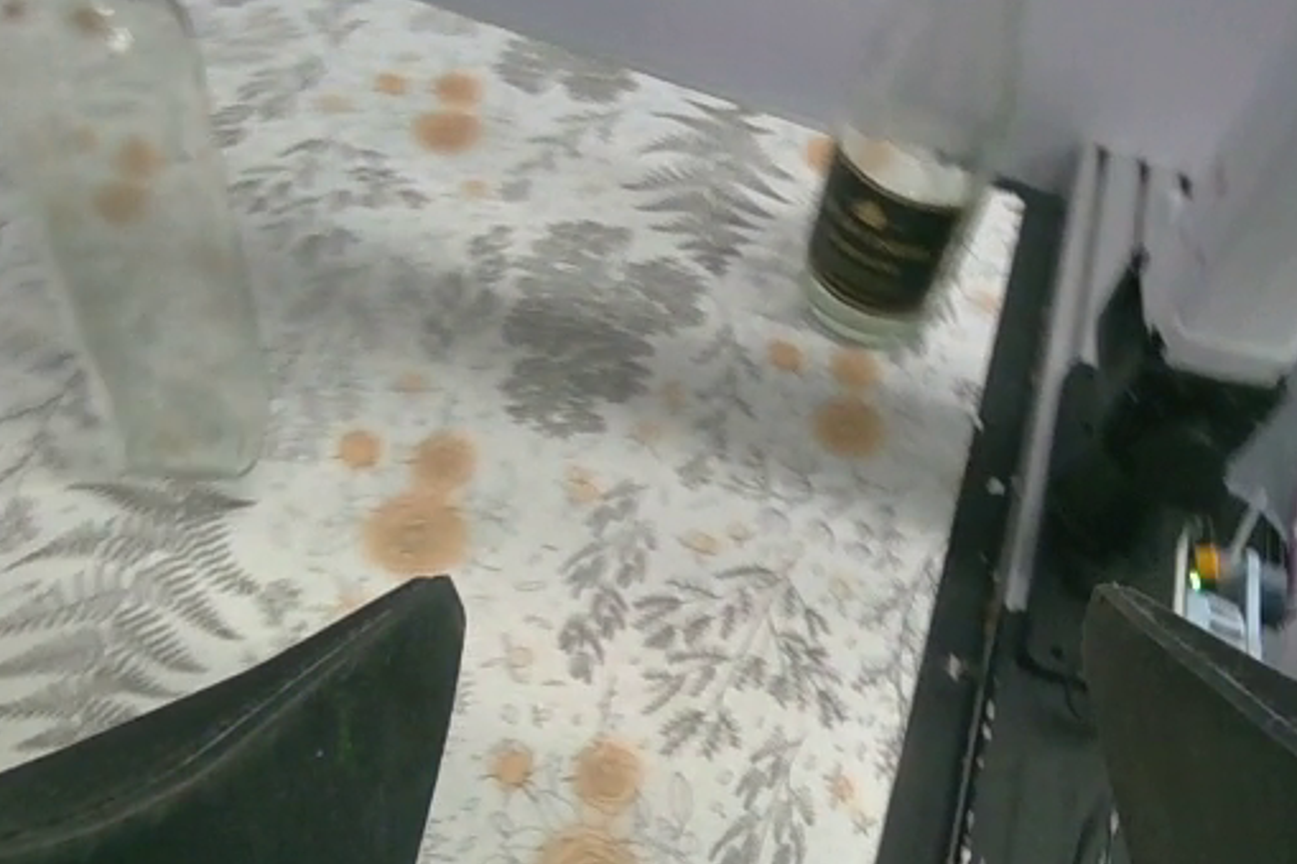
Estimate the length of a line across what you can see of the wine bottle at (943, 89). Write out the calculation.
Physical span ≈ 7.2 cm
Opposite edges: (866, 61), (1012, 114)
Span in pixels = √((1012 - 866)² + (114 - 61)²) = 155 px
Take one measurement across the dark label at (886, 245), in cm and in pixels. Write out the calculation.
Physical span ≈ 6.6 cm
Opposite edges: (820, 216), (938, 269)
Span in pixels = √((938 - 820)² + (269 - 216)²) = 129 px
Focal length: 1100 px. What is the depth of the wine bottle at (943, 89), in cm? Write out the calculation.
Distance from the camera = focal length × physical span / span in pixels = 1100 × 7.2 / 155 = 51.1 cm
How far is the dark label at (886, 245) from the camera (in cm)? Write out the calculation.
Distance from the camera = focal length × physical span / span in pixels = 1100 × 6.6 / 129 = 56.3 cm
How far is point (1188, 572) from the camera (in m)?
0.560
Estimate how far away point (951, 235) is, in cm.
54.2
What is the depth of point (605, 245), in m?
0.621
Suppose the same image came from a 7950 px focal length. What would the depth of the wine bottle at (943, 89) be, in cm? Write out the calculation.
Distance from the camera = focal length × physical span / span in pixels = 7950 × 7.2 / 155 = 369.3 cm
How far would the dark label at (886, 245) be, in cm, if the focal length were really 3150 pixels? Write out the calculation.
Distance from the camera = focal length × physical span / span in pixels = 3150 × 6.6 / 129 = 161.2 cm
